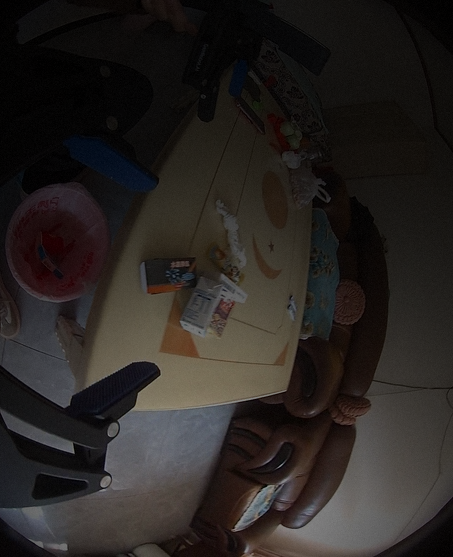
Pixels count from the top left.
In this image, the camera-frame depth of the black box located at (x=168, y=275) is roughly three hundred twenty millimetres.
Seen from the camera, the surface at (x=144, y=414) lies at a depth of seven hundred seventy-four millimetres.
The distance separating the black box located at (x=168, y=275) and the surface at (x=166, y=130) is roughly nine hundred thirty-nine millimetres.
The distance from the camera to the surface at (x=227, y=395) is four hundred seventy-two millimetres.
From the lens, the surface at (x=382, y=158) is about one thousand eight hundred thirteen millimetres away.
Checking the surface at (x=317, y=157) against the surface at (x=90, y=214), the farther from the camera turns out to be the surface at (x=317, y=157).
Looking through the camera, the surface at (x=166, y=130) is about eight hundred seventy-five millimetres away.
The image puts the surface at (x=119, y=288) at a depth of two hundred eighty-eight millimetres.
